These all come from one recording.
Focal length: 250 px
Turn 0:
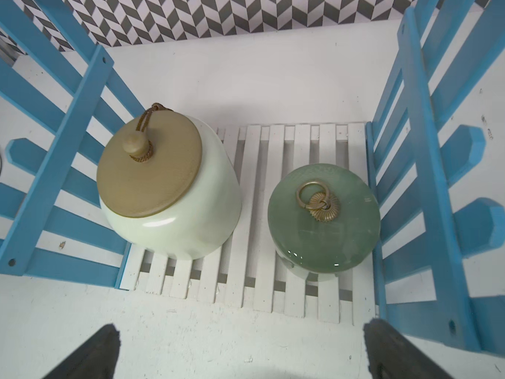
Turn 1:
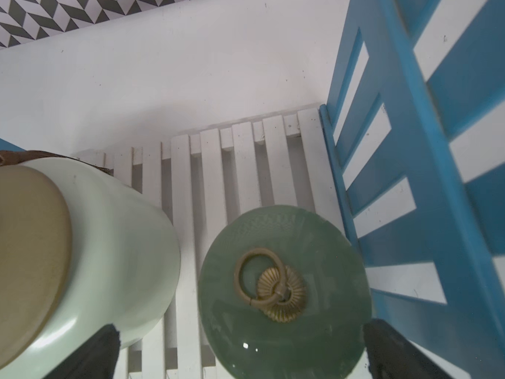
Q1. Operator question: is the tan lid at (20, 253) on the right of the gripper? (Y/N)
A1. N.

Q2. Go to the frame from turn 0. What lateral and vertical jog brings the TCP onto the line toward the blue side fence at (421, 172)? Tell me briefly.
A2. Just 4.8 in right and 1.0 in up.

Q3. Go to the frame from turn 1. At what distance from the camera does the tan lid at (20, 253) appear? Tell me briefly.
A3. It's about 5.0 in away.

